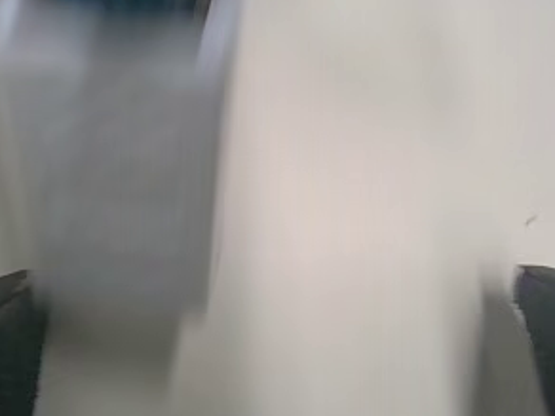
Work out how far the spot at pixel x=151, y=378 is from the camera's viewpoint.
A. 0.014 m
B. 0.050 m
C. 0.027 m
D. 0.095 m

D

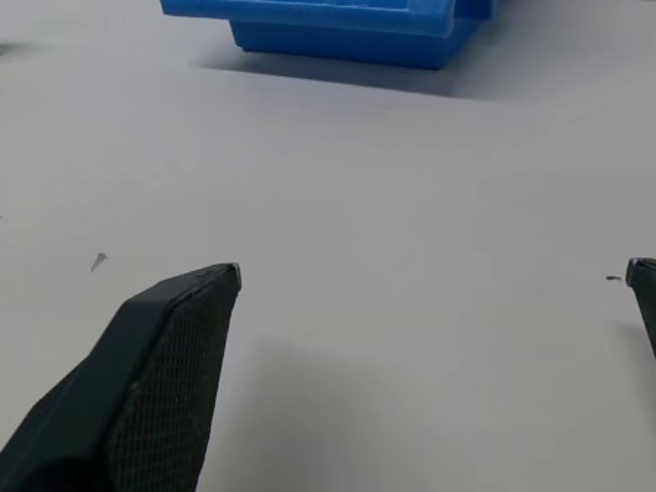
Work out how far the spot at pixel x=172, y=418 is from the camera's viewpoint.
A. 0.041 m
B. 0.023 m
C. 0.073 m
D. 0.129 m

C

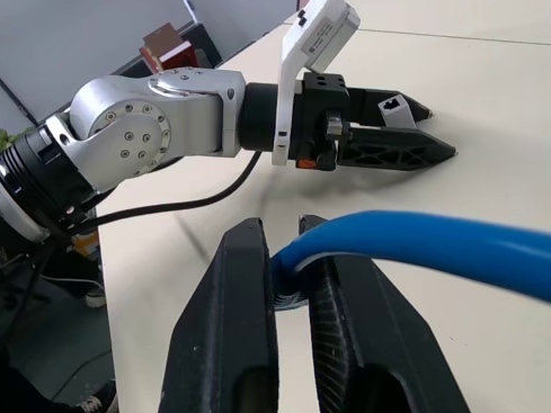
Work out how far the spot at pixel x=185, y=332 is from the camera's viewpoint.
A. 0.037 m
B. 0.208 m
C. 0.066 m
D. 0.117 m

C

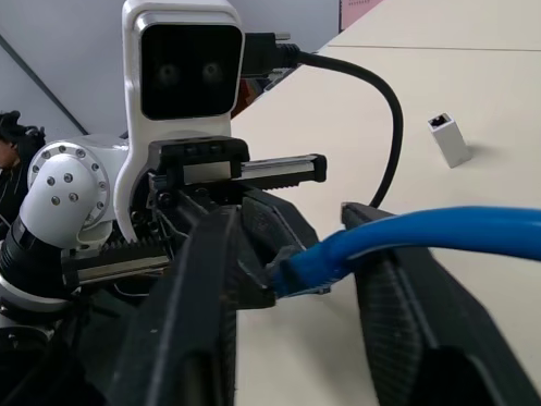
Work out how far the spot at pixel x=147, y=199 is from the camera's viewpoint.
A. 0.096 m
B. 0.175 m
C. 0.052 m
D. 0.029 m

B

